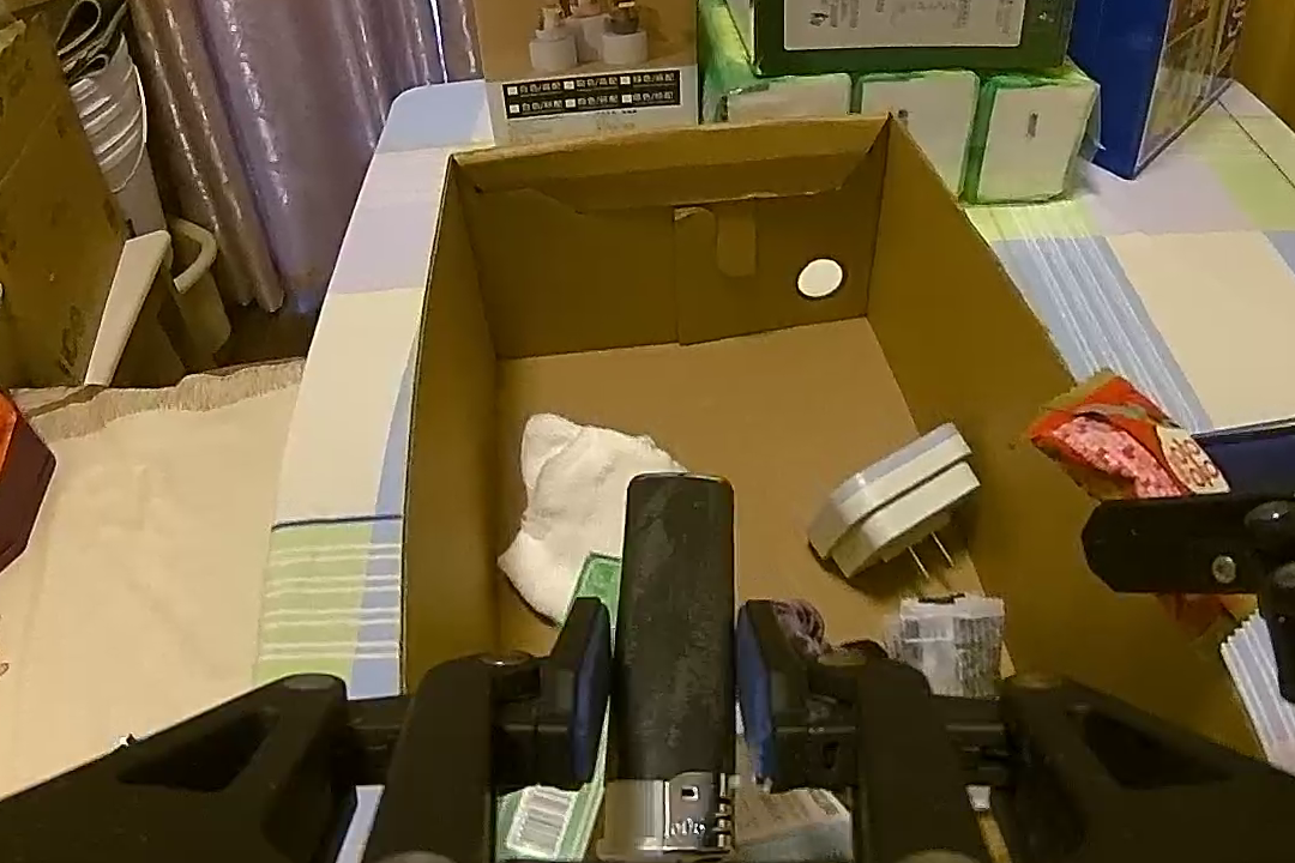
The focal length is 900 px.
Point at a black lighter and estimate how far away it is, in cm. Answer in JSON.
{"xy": [675, 602], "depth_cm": 15.4}
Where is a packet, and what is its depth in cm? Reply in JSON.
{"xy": [1110, 434], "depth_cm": 17.2}
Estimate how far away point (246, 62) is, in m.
1.40
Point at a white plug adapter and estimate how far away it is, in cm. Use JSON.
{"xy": [901, 506], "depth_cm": 33.6}
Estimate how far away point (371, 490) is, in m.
0.42
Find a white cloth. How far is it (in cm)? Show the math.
Pixel: (571, 506)
Edge pixels: (506, 576), (616, 430)
Size in pixels = sqrt((616 - 506)**2 + (576 - 430)**2) = 183 px
True size ~ 7.6 cm
Distance from the camera = focal length * true size / size in pixels = 900 * 7.6 / 183 = 37.4 cm
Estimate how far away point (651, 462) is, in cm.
36.1
